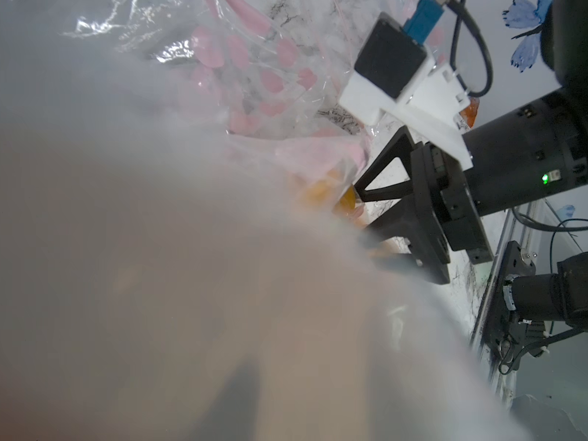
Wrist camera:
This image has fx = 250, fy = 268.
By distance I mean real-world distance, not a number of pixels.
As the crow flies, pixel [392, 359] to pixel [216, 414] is 190 mm.
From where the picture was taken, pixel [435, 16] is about 115 mm away.
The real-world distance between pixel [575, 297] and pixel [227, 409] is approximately 428 mm.
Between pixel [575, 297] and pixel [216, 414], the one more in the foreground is pixel [216, 414].
